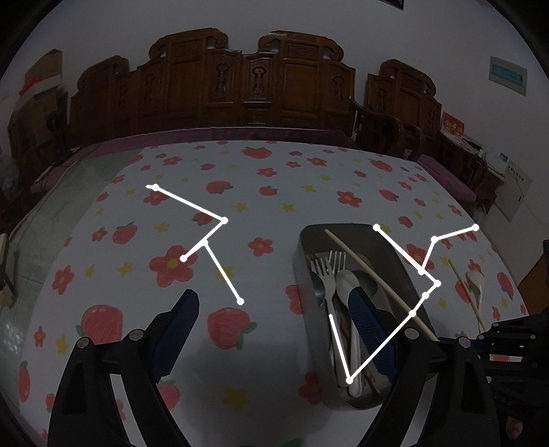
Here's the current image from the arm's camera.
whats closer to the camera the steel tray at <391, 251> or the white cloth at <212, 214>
steel tray

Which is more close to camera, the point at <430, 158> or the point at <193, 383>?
point at <193, 383>

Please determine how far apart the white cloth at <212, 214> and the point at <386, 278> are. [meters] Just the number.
0.283

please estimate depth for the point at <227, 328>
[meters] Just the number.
0.206

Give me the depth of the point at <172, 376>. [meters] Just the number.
0.158

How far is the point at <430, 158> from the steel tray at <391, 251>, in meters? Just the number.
1.458

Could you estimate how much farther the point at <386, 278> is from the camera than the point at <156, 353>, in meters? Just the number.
0.187

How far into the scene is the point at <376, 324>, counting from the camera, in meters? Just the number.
0.080

